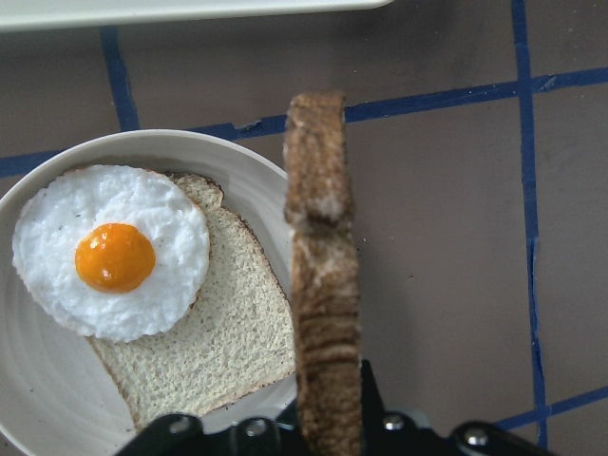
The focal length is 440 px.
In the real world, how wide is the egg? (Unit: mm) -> A gripper closing on the egg needs an opening of about 92 mm.
